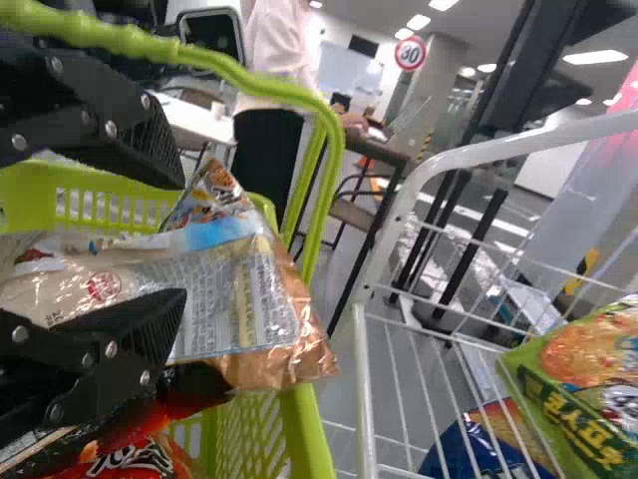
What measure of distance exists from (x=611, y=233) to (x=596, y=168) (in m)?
0.34

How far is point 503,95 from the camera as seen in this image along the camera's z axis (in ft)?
5.74

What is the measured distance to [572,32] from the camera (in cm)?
158.1

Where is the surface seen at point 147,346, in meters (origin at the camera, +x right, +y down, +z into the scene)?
(-0.059, 0.037, 0.132)

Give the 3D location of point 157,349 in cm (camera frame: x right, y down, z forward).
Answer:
(-5.8, 4.0, 13.7)

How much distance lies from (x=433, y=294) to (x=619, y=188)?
1276 mm

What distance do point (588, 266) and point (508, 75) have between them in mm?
981

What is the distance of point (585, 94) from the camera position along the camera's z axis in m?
1.78

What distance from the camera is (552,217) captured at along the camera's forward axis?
6.994 feet

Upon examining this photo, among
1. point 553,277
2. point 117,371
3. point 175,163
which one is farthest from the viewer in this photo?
point 553,277

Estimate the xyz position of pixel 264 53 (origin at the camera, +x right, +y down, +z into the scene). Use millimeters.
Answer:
(-209, -655, 1391)

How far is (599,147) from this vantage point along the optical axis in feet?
6.31

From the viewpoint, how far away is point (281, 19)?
4.492 feet

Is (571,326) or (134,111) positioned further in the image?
(571,326)

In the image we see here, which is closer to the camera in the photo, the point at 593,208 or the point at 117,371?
the point at 117,371

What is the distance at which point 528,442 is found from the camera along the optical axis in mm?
310

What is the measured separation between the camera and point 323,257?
2741 millimetres

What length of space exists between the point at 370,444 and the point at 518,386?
0.583ft

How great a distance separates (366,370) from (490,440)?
128 millimetres

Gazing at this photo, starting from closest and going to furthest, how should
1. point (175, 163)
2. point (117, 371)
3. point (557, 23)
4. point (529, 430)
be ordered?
point (117, 371), point (175, 163), point (529, 430), point (557, 23)

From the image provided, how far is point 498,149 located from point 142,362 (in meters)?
0.31

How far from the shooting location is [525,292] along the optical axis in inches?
77.13

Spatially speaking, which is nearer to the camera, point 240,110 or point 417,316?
point 240,110
